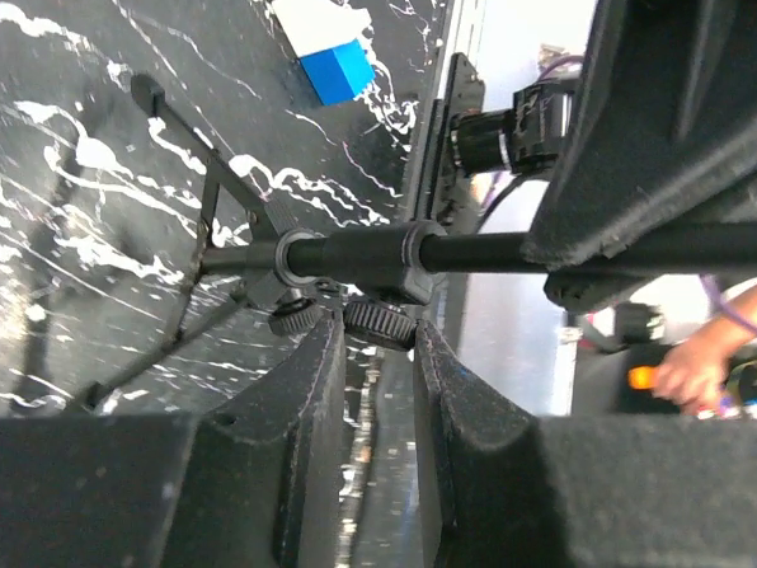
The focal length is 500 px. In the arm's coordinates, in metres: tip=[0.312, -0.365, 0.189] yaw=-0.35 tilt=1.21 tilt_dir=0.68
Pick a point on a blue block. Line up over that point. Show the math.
Blue block: at (339, 71)
Spot straight below the gripper: (110, 313)
Offset right in the picture ~ 0.133 m
Offset up in the picture ~ 0.164 m
Picture right, in the arm's axes = (cos(yaw), sin(yaw)) = (cos(-0.35), sin(-0.35)) = (0.939, -0.343)
Picture up, in the arm's axes = (-sin(yaw), cos(yaw)) = (0.343, 0.939)
Move = offset right * picture right + offset up * picture up = 0.133 * (0.939, -0.343) + 0.164 * (0.343, 0.939) = (0.181, 0.108) m
Goal = tip + move = (0.312, -0.365) + (0.181, 0.108) = (0.493, -0.257) m
Distance to move = sqrt(0.181**2 + 0.108**2) = 0.211 m
Lined up to begin with (within 0.02 m)? 0.211 >= 0.02, so no
